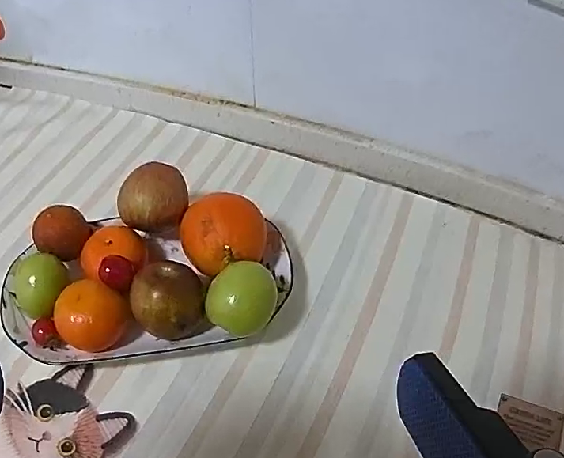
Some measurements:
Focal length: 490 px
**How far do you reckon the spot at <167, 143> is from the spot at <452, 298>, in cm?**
38.4

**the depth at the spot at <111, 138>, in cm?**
60.2

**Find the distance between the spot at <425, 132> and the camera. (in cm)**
50.8

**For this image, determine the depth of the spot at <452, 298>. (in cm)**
46.3

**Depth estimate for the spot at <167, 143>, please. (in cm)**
59.7

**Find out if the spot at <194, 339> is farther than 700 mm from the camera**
no

